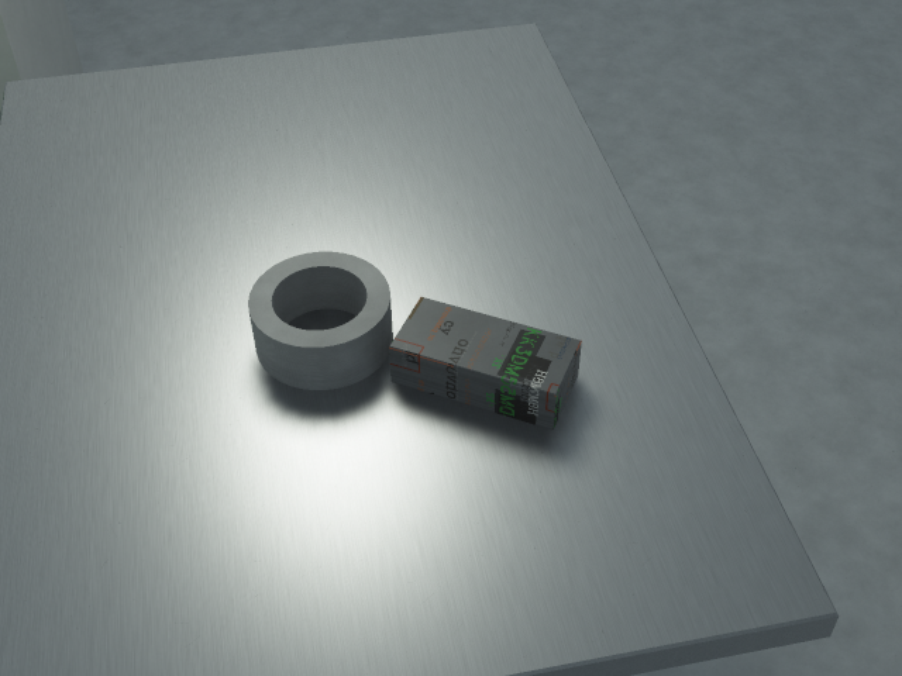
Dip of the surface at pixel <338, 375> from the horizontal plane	90 degrees
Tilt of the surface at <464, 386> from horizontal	90 degrees
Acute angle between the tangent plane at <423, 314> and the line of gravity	90 degrees
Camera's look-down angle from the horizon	45 degrees
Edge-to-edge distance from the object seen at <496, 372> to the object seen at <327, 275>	14 millimetres
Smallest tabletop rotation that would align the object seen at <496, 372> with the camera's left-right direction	22 degrees
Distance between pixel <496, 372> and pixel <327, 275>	178 millimetres
